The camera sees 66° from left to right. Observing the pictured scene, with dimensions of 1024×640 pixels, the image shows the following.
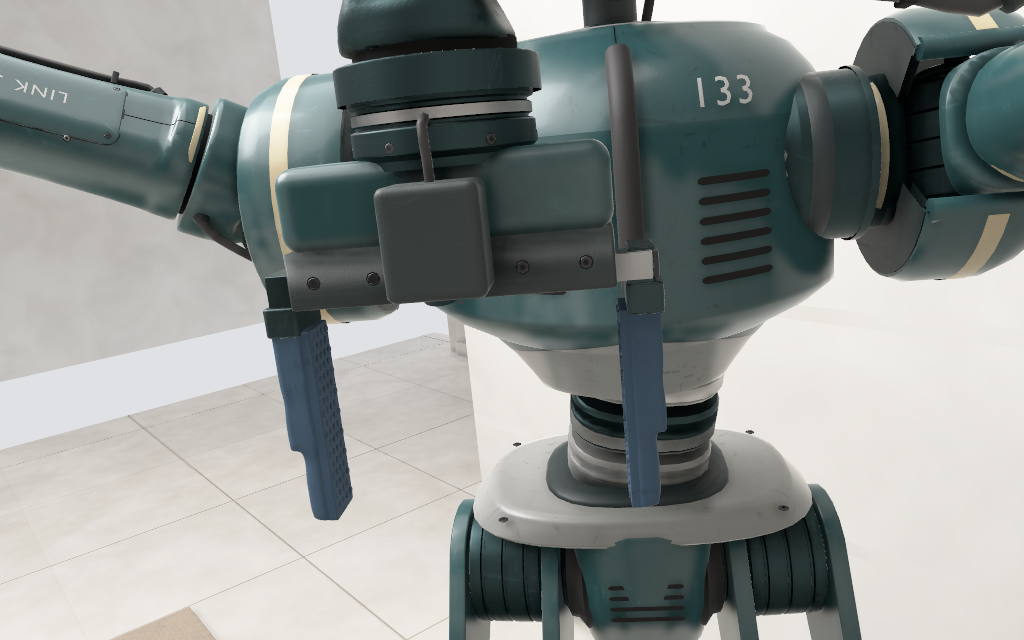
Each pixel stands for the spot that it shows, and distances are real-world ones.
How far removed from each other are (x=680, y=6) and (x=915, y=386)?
28.90 inches

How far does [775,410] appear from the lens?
4.529 ft

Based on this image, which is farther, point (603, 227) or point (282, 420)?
point (282, 420)

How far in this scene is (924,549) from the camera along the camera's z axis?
1.222 metres

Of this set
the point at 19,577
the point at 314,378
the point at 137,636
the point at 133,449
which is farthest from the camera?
the point at 133,449

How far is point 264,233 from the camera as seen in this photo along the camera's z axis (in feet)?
1.644

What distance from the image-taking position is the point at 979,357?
109.8 cm

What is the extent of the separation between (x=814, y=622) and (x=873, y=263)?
0.383 m

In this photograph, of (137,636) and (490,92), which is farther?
(137,636)

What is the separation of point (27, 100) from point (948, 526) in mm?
1268

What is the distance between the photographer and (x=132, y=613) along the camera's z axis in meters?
2.199

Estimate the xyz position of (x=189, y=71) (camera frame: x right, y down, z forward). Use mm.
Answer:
(-2252, -1736, 5483)

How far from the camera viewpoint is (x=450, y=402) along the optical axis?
3.729 m

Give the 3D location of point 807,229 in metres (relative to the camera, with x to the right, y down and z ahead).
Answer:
(0.194, -0.059, 0.516)

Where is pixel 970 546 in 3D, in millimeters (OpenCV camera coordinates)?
(681, 336, 1166)

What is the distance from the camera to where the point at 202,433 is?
11.935 feet

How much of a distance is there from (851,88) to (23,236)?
5.578 m

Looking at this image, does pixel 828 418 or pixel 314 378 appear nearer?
pixel 314 378

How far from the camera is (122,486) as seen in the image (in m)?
3.108

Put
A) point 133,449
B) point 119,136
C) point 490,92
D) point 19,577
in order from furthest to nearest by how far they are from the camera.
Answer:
1. point 133,449
2. point 19,577
3. point 119,136
4. point 490,92

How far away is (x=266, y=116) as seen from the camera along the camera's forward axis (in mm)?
507

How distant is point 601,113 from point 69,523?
2.999 m

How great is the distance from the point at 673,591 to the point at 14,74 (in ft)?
2.022
